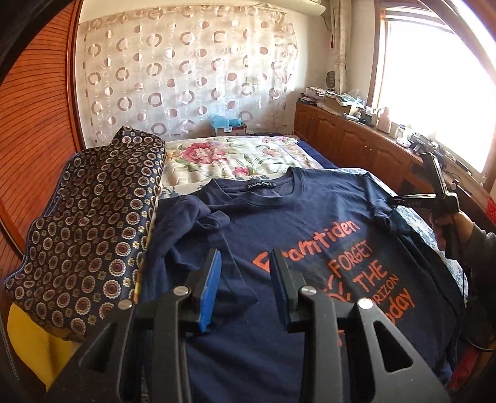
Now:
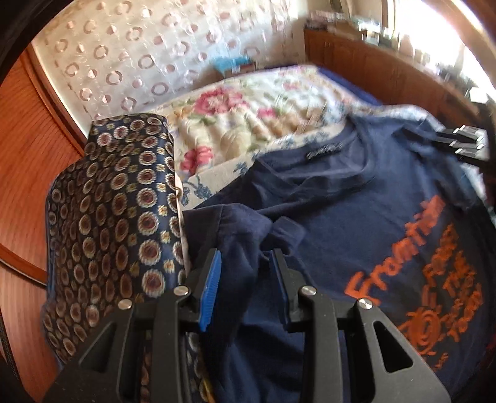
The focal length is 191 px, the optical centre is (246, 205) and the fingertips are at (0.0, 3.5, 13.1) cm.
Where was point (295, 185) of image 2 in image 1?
[232, 198]
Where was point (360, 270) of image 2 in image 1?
[266, 251]
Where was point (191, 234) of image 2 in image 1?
[159, 210]
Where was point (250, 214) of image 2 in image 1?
[198, 200]
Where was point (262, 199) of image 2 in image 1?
[209, 201]
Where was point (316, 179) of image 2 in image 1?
[246, 194]
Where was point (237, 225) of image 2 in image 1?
[188, 201]
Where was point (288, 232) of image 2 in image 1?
[218, 217]
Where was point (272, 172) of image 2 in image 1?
[220, 189]
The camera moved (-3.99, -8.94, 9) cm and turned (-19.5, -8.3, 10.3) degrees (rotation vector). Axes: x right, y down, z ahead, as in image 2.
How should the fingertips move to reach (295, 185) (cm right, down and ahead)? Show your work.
Same point in image 1: (232, 198)
Lens distortion: small
Without the rotation = (232, 198) rotated by (19.5, 8.3, -10.3) degrees = (253, 130)
Parallax in y = 130 - 185 = -55 px
Pixels from centre = 130 - 205 = -75 px
Depth = (focal length * move down - pixels from centre * move ahead) / parallax = (191 * (-8.94) - (-75) * 9) / (-55) = (-1707.54 - (-675)) / (-55) = -1032.54 / (-55) = 18.8 cm
Right of the camera = (x - centre x) * depth / focal length = (295 - 246) * 18.8 / 191 = 4.8 cm
Down from the camera = (y - centre y) * depth / focal length = (185 - 205) * 18.8 / 191 = -2.0 cm
From the fingertips = (right, down, depth) - fingertips = (4.8, -2.0, 18.8) - (0.0, 3.5, 13.1) = (4.8, -5.5, 5.7) cm
Between the fingers? no
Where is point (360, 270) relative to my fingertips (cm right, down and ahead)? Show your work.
Same point in image 1: (266, 251)
Lens distortion: too large to triangulate
Depth by eye: about 14.2 cm
Right of the camera: about 10.2 cm
Down from the camera: about 5.8 cm
From the fingertips = (right, down, depth) - fingertips = (10.2, 5.8, 14.2) - (0.0, 3.5, 13.1) = (10.2, 2.3, 1.1) cm
Between the fingers? no
